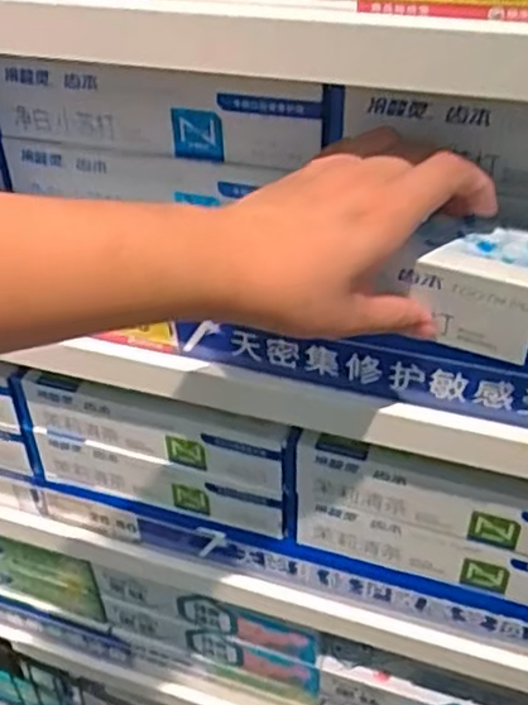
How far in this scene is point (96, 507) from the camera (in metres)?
0.683

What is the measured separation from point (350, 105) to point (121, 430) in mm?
302

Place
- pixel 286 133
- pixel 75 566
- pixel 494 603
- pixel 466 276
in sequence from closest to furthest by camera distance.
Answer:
pixel 466 276
pixel 286 133
pixel 494 603
pixel 75 566

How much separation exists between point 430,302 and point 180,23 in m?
0.191

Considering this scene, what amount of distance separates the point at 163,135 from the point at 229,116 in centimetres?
4.8

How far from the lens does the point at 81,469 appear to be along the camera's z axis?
0.665 metres

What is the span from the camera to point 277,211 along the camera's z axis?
39.3cm

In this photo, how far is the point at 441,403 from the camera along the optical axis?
49.2 cm

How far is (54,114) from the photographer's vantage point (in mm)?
525

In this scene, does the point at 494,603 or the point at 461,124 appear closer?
the point at 461,124

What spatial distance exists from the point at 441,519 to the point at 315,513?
0.097 meters

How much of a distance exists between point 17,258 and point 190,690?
63.0 cm

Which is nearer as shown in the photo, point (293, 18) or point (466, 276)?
point (293, 18)

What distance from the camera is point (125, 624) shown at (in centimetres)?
80.2

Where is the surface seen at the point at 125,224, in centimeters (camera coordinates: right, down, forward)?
(-6.1, -5.7, 35.2)

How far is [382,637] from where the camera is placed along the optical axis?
635 millimetres

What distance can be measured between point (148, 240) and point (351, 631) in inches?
16.48

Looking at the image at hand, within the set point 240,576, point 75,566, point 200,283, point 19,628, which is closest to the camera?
point 200,283

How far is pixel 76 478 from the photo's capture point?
67.3cm

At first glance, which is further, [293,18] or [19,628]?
[19,628]

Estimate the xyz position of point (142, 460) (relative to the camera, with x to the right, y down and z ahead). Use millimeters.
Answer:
(-98, 87, 634)

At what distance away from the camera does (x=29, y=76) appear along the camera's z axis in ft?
1.682

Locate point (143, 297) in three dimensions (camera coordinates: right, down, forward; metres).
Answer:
(-0.055, -0.025, 0.359)
